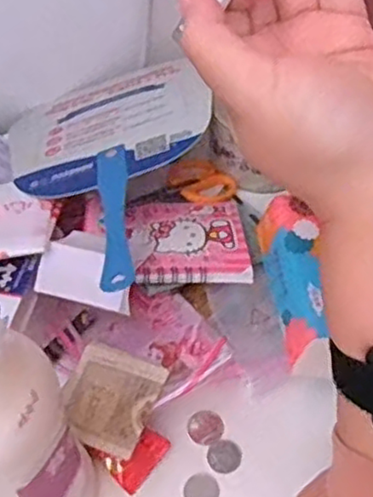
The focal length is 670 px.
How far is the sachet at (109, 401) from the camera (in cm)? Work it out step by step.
Opposite edges: (129, 354), (86, 446)
Physical size ≈ 5.6 cm
Apparent size = √((129 − 86)² + (446 − 354)²) = 102 px
Distance = focal length × physical size ÷ apparent size = 670 × 5.6 ÷ 102 = 36.8 cm
